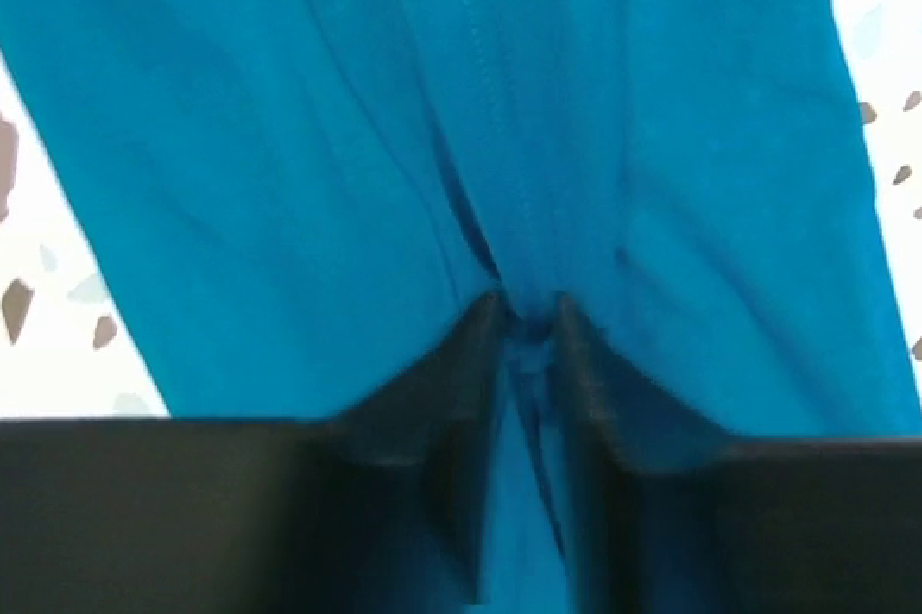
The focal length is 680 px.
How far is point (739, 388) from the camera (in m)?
0.183
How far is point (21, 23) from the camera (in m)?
0.156
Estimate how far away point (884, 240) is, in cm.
18.1
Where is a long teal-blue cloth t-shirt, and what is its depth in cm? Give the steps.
Location: (361, 66)
Endpoints: (35, 119), (858, 119)
Apparent size = 858 - 35 = 823 px
Physical size: about 20.2 cm
Depth = focal length * physical size / apparent size = 680 * 20.2 / 823 = 16.7 cm
